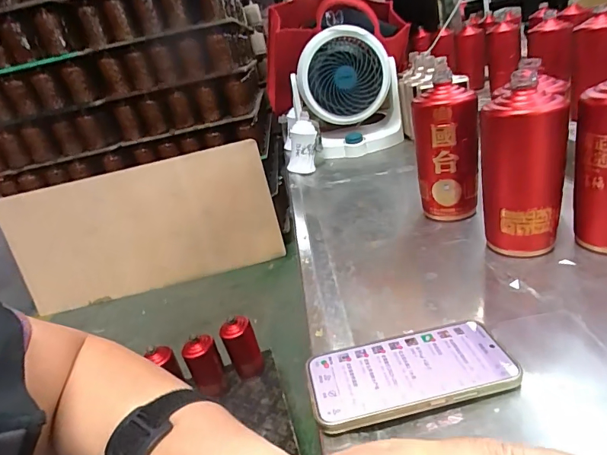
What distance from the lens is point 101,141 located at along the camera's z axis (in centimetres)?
180.7

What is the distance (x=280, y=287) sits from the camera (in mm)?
1884

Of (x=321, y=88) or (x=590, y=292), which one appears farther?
(x=321, y=88)

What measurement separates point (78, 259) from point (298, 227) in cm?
153.4

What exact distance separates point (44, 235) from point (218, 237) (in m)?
0.730

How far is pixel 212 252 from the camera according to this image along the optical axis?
1818 millimetres

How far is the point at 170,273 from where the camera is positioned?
183.6cm

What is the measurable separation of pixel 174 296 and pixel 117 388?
5.693ft

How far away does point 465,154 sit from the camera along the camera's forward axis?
533 millimetres

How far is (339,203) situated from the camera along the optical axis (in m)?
0.723

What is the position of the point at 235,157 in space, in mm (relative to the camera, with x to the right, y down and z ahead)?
(-277, -287, 1776)

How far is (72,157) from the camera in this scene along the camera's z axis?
6.048 feet

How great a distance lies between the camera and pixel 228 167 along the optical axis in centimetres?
177.1

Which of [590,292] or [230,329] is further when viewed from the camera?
[230,329]

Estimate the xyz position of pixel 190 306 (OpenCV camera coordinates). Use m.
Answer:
(-0.502, 0.354, 1.944)

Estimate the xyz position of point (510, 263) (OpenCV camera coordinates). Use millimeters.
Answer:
(233, 41, 464)

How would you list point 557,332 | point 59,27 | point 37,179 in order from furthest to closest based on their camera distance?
1. point 37,179
2. point 59,27
3. point 557,332

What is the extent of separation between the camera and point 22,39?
164.4 cm

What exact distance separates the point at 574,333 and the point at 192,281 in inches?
70.39

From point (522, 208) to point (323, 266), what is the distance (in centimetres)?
23.4

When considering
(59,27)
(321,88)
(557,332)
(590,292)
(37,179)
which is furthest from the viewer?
(37,179)

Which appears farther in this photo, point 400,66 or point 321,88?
point 400,66

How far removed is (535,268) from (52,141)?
1904 mm
